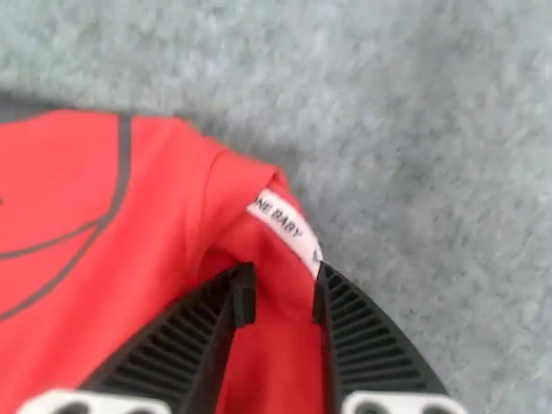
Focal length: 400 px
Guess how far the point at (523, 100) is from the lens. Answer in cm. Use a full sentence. The point at (523, 100) sits 15.9 cm from the camera.
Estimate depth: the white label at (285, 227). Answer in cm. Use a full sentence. The z-distance from the camera to the white label at (285, 227) is 12.8 cm.
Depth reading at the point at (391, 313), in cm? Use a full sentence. The point at (391, 313) appears at a camera distance of 15.1 cm.
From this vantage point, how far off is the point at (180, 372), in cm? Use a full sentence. The distance between the lens and the point at (180, 372) is 8.5 cm.
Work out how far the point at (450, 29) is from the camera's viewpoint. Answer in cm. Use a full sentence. The point at (450, 29) lies at roughly 15.2 cm from the camera.
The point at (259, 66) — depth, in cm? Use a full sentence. The point at (259, 66) lies at roughly 14.0 cm from the camera.
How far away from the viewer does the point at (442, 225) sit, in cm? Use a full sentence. The depth at the point at (442, 225) is 15.4 cm.
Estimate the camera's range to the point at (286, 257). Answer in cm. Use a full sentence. Relative to the camera, the point at (286, 257) sits at a depth of 13.0 cm.
